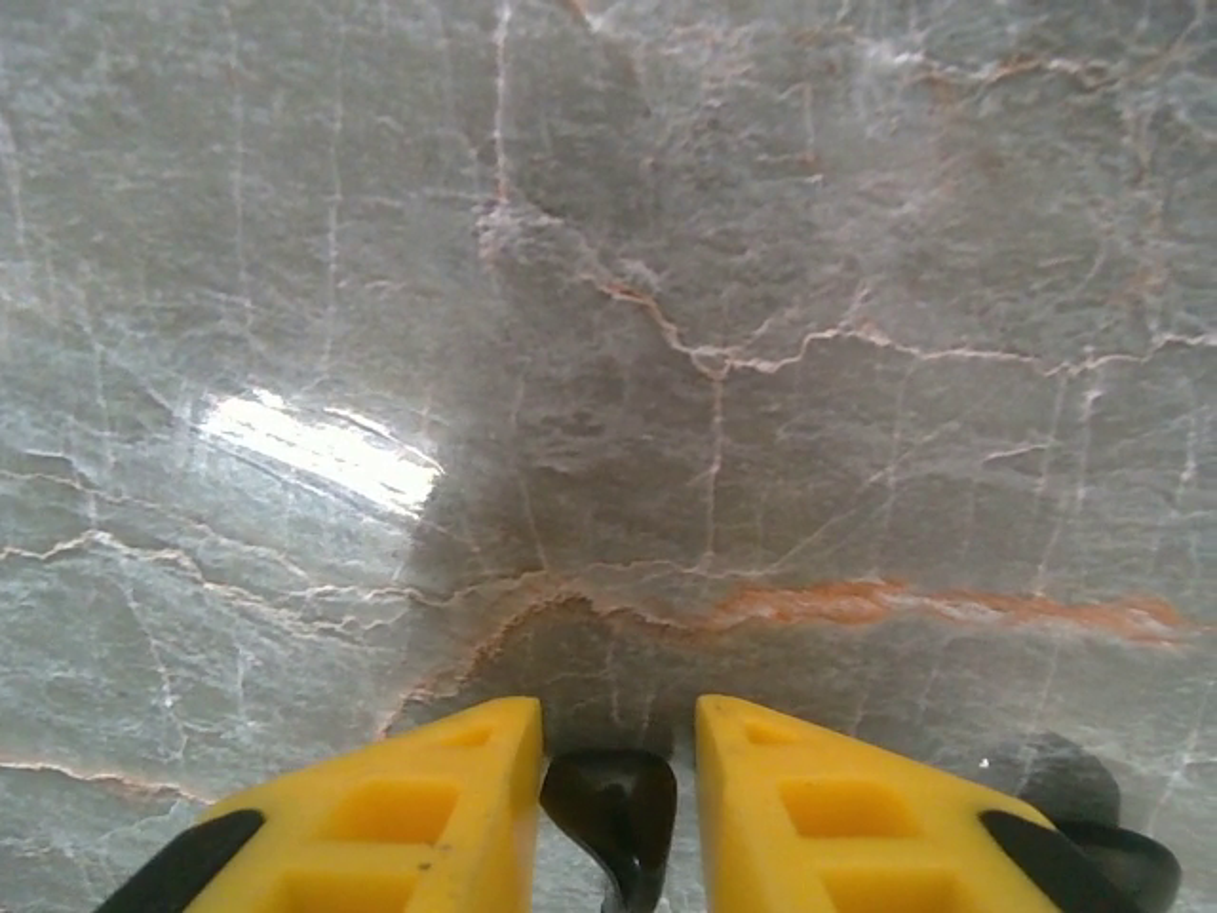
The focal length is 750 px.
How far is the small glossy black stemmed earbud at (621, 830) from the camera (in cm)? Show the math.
Physical size ≈ 1.4 cm
Edges: (561, 830), (674, 830)
Size in pixels = 674 - 561 = 113 px
Distance from the camera = focal length · physical size / size in pixels = 750 · 1.4 / 113 = 9.3 cm
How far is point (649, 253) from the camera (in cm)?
7.5
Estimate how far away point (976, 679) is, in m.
0.09
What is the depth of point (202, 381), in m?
0.08
